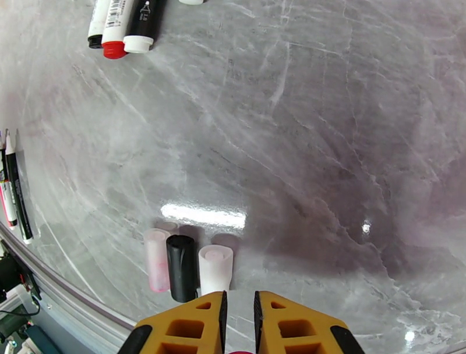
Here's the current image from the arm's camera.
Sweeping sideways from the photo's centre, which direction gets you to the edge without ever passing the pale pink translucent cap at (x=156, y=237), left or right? right
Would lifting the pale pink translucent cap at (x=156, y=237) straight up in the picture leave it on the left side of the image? yes
